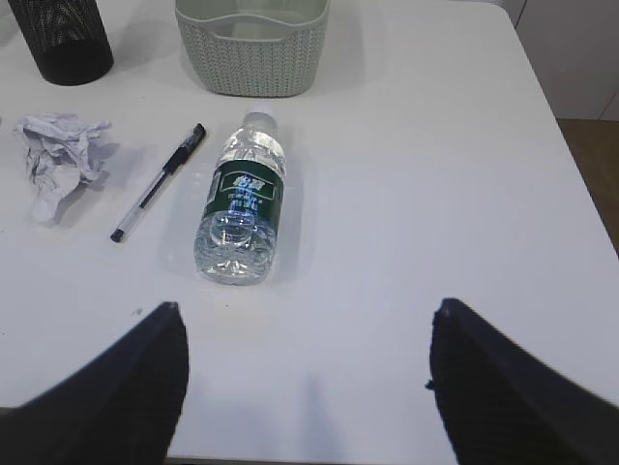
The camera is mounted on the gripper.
Tell me how much farther the gripper must advance to line up with the pen located at column 184, row 152. I need it in cm.
34
Tell me how much farther the gripper must advance to line up with the bottle located at column 235, row 242. I need it in cm.
20
Tell me how much farther the gripper must advance to line up with the paper located at column 56, row 139. I need it in cm.
30
